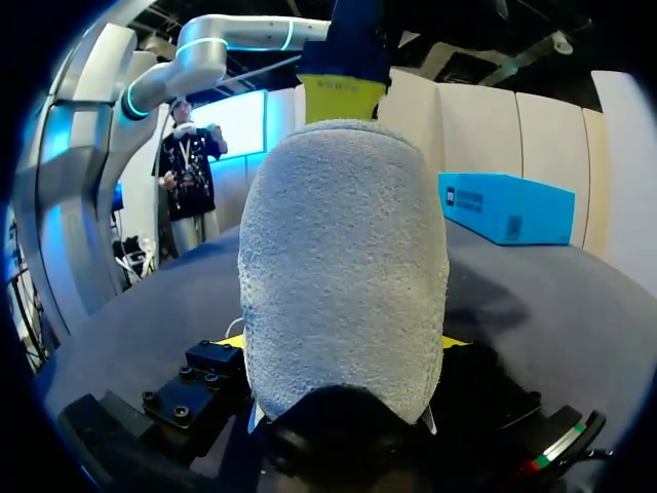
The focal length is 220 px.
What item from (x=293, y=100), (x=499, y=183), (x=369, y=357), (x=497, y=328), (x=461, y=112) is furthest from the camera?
(x=293, y=100)

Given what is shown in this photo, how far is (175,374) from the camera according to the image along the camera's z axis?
4.01 inches

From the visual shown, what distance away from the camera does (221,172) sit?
70.26 inches

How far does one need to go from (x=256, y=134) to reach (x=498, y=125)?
2.207 metres

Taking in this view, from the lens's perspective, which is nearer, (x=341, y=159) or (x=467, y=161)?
(x=341, y=159)

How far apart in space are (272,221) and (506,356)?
0.173 m

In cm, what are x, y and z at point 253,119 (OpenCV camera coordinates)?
(-82.6, -122.6, 159.3)

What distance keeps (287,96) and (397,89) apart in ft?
3.410

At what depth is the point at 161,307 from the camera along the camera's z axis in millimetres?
179

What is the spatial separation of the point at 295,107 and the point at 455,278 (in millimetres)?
2122

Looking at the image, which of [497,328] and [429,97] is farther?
[429,97]

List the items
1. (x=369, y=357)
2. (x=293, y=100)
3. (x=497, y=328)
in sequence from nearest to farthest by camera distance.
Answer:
(x=369, y=357), (x=497, y=328), (x=293, y=100)

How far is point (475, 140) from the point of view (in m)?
1.464

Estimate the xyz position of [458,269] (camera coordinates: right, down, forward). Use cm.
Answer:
(15.6, 2.3, 26.2)

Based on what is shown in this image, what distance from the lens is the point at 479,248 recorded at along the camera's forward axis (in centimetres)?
34.1

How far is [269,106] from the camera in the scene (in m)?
1.628

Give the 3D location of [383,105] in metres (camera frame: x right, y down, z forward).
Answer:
(0.317, -1.150, 1.381)

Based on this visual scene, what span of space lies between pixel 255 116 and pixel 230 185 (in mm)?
709

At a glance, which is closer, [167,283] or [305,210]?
[305,210]

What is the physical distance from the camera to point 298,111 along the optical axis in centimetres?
169.1

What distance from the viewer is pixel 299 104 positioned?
165.8cm

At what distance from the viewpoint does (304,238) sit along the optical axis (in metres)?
0.053

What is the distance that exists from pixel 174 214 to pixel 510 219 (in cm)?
157.4
